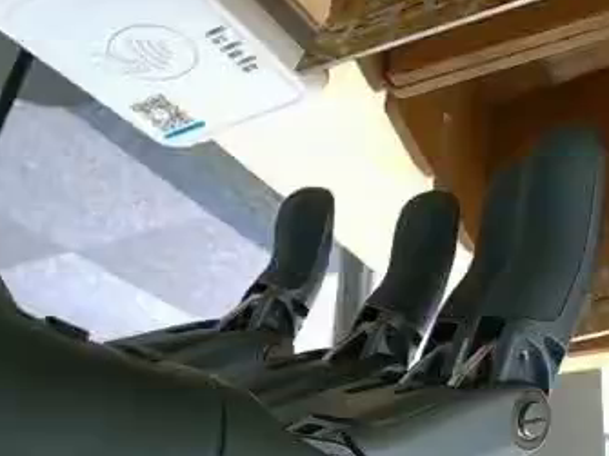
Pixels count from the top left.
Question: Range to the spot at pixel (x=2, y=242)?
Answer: 240 cm

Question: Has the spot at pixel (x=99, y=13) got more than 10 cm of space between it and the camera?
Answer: yes

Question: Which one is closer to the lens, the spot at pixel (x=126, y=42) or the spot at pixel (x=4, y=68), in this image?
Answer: the spot at pixel (x=126, y=42)

